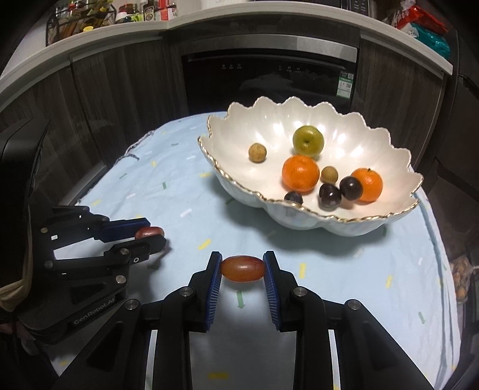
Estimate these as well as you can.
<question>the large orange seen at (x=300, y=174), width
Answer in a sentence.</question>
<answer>The width of the large orange seen at (x=300, y=174) is 0.043 m.</answer>
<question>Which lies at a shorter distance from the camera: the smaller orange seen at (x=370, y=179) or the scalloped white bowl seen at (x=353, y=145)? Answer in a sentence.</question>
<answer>Depth-wise, of the smaller orange seen at (x=370, y=179) and the scalloped white bowl seen at (x=353, y=145), the nearer is the smaller orange.</answer>
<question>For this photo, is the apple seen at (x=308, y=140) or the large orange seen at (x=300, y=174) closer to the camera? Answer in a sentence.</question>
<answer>Looking at the apple seen at (x=308, y=140) and the large orange seen at (x=300, y=174), the camera sits closer to the large orange.</answer>
